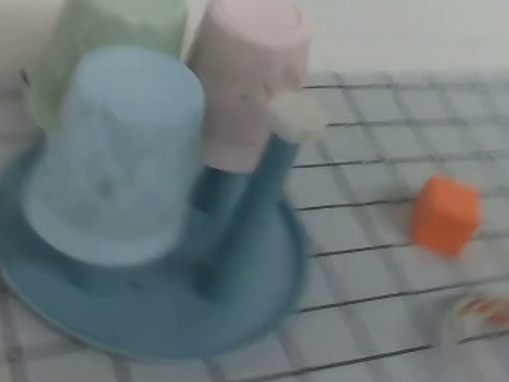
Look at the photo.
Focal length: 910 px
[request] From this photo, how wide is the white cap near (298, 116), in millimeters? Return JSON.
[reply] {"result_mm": 28}
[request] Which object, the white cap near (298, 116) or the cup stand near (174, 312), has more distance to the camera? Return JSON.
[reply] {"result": "cup stand"}
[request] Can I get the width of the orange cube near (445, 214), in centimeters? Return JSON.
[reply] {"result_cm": 4.5}
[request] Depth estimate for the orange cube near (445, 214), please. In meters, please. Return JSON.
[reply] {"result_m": 0.603}
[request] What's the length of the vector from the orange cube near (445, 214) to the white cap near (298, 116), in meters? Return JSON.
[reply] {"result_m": 0.196}
